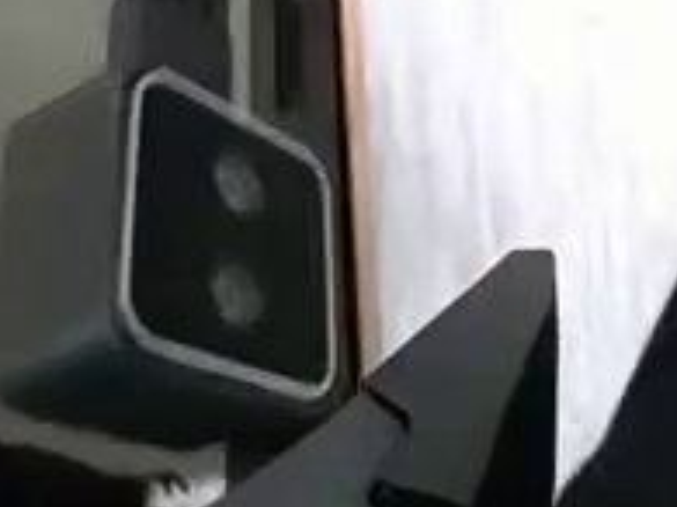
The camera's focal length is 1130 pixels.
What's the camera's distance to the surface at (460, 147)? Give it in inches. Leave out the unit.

8

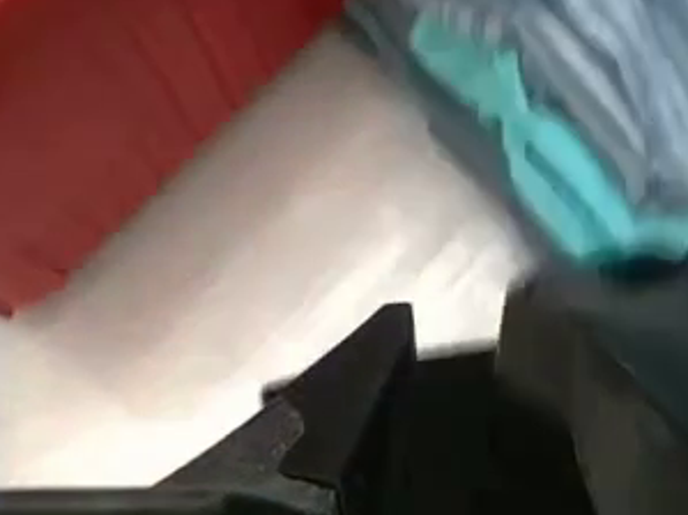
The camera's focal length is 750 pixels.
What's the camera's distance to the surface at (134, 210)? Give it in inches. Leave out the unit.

19

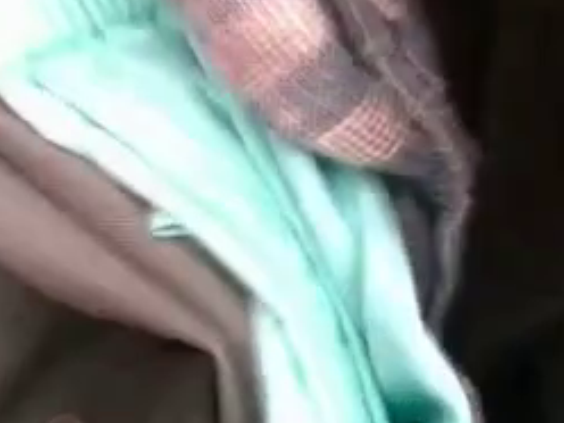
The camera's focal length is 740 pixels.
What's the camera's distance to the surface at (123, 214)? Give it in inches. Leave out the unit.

4

